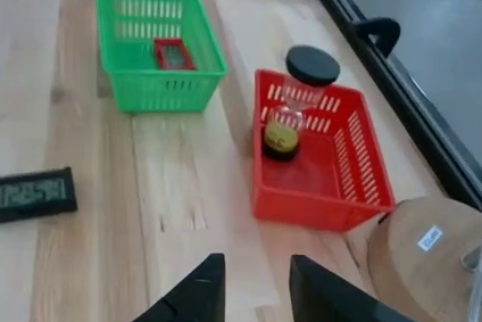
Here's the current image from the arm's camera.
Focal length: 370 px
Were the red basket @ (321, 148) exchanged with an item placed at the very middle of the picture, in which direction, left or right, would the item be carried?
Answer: right
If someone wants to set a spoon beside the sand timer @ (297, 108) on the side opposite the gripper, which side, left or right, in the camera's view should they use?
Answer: right
